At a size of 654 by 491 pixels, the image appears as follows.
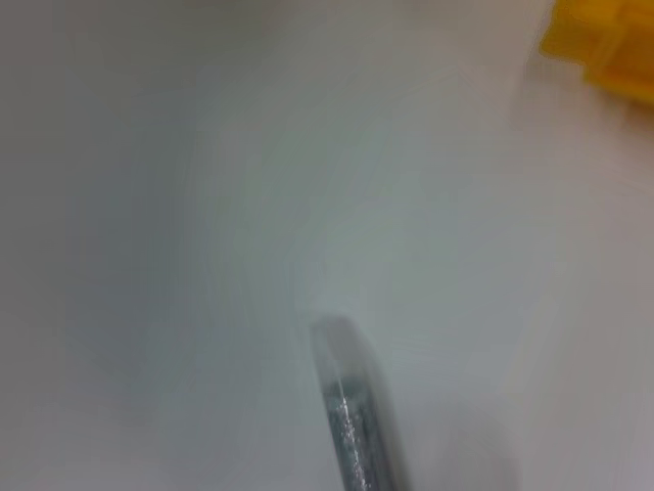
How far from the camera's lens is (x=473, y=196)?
20.1cm

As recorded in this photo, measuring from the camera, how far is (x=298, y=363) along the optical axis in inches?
7.90

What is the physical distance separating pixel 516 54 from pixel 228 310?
0.414 feet

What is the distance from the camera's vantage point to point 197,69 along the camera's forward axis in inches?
8.34

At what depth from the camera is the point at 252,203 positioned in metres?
0.207

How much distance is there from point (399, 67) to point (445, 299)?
7.8 centimetres

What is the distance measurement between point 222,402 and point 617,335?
127 mm

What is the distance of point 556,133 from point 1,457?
210mm

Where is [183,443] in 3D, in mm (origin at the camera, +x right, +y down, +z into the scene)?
(-48, 63, 201)

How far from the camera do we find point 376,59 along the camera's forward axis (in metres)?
0.207

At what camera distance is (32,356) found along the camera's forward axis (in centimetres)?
20.8

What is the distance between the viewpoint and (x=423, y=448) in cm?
19.5

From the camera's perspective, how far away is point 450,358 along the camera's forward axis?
0.197 m

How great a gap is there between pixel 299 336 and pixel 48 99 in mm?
119

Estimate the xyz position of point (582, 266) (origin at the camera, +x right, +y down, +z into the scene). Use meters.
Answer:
(0.079, 0.006, 0.197)

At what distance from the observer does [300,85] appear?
20.9cm

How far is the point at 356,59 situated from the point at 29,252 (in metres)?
0.128

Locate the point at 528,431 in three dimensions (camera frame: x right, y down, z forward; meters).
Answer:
(0.061, 0.057, 0.194)
